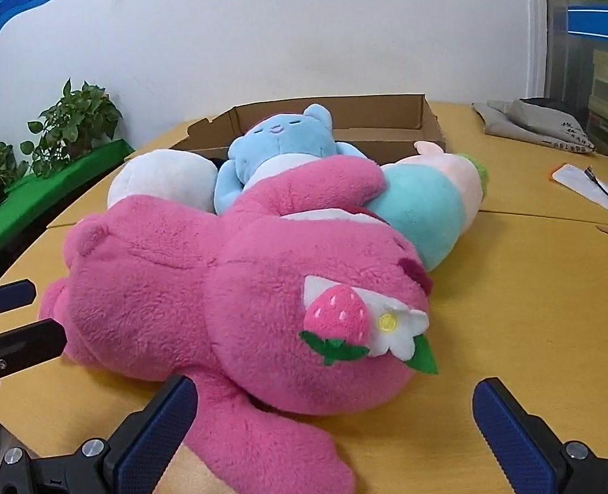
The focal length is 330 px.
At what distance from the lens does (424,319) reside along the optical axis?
13.5cm

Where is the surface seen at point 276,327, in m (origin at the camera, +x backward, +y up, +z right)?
(-0.161, -0.040, -0.014)

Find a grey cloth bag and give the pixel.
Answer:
(536, 123)

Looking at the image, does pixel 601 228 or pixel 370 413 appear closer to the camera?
pixel 370 413

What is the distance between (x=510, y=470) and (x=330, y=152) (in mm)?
332

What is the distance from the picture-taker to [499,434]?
0.245 ft

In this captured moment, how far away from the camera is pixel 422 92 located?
0.996 meters

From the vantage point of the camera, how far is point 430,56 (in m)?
0.913

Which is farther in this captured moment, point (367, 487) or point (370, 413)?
point (370, 413)

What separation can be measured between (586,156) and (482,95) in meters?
0.495

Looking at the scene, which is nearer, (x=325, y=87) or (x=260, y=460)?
(x=260, y=460)

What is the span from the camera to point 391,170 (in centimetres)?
27.2

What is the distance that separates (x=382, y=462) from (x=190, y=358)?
0.136m

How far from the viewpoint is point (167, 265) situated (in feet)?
0.655

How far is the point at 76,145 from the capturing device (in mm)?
1142

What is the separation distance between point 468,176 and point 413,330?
0.216 metres

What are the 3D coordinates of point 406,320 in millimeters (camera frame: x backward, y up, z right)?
(-133, -31, 44)

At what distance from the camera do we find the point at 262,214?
0.791 feet
